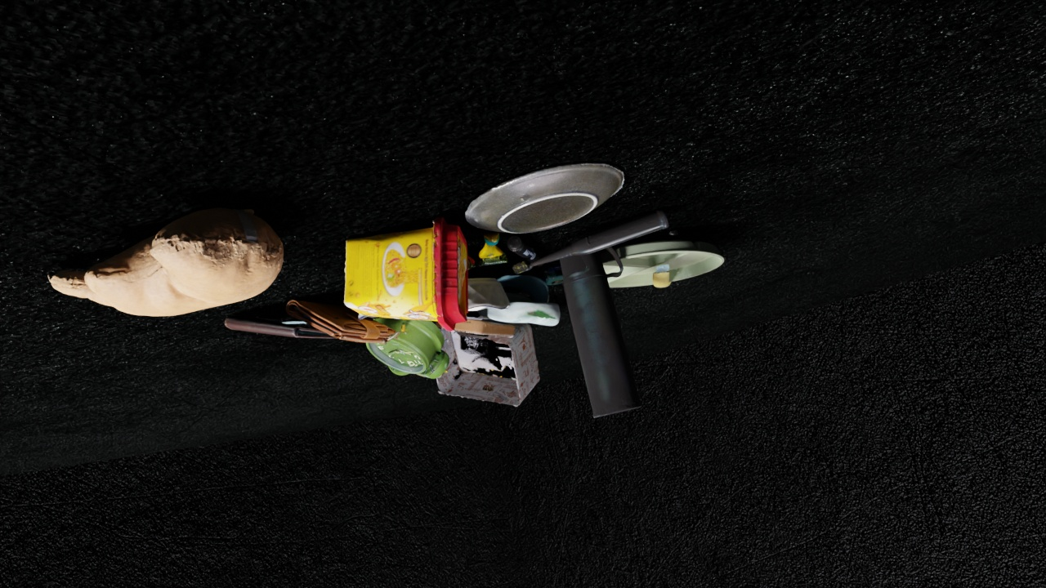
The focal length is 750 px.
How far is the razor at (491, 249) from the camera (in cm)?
91.8
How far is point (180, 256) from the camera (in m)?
0.648
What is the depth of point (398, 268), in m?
0.777
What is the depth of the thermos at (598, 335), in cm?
105.8
